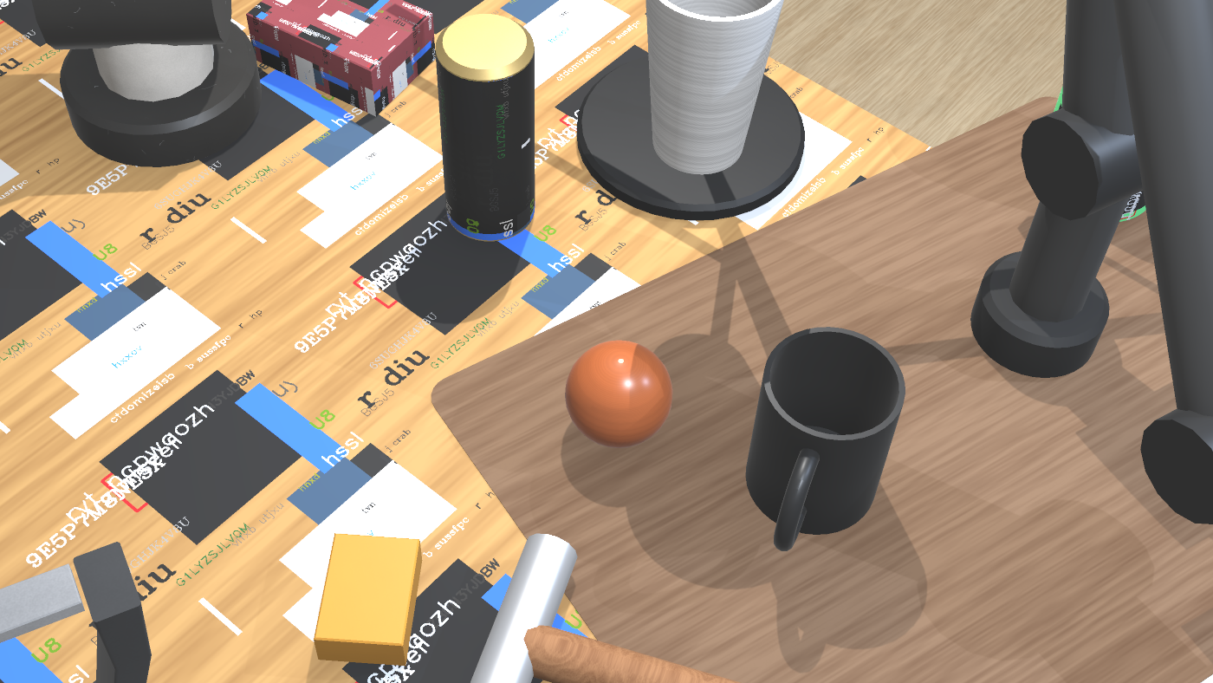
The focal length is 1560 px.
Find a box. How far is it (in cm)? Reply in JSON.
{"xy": [345, 46], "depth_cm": 97.0}
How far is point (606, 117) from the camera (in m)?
0.975
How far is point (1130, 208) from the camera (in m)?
0.937
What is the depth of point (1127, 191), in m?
0.768
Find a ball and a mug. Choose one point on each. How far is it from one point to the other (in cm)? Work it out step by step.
Ball: at (619, 393), depth ~ 79.5 cm
Mug: at (829, 401), depth ~ 82.5 cm
Difference in the image plane ~ 11.2 cm
Depth difference = 82.5 - 79.5 = 3.0 cm
Straight-line distance = sqrt(difference in the image plane**2 + depth difference**2) = sqrt(11.2**2 + 3.0**2) = 11.6 cm
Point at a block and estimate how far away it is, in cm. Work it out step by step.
Pixel: (368, 600)
Opposite edges: (358, 662), (377, 537)
Span in the image = sqrt((377 - 358)**2 + (662 - 537)**2) = 126 px
Physical span ~ 6.2 cm
Distance = focal length * physical span / span in the image = 1560 * 6.2 / 126 = 76.8 cm
